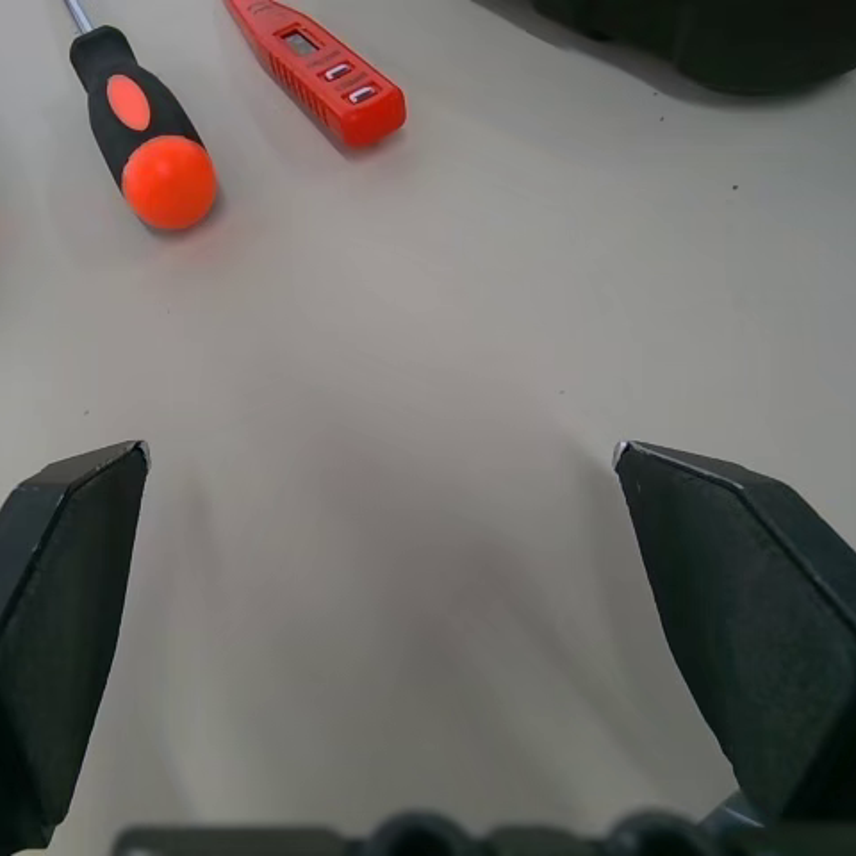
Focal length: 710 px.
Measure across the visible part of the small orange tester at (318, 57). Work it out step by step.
Actual size ≈ 1.8 cm
Endpoints: (289, 93), (334, 38)
Size in pixels = √((334 - 289)² + (93 - 38)²) = 71 px
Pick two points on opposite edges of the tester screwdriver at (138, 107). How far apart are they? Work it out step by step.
Actual size ≈ 2.2 cm
Endpoints: (93, 132), (170, 91)
Size in pixels = √((170 - 93)² + (132 - 91)²) = 87 px
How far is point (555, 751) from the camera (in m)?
0.10
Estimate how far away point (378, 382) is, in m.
0.13
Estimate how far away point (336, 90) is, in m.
0.17
